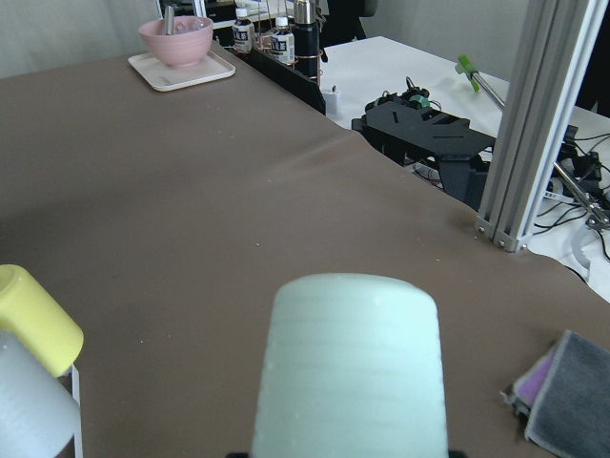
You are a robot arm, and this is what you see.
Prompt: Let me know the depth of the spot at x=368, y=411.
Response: 11.6 cm

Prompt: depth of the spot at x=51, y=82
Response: 116.5 cm

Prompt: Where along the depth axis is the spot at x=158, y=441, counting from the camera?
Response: 39.7 cm

